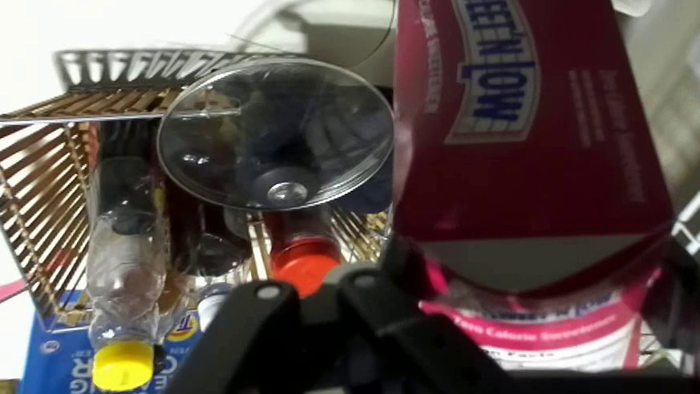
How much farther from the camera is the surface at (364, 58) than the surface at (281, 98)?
0.11 m
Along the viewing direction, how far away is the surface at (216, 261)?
0.56 m
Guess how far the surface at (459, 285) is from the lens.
0.13 m
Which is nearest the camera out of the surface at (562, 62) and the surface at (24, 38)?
the surface at (562, 62)
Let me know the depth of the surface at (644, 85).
0.76 m
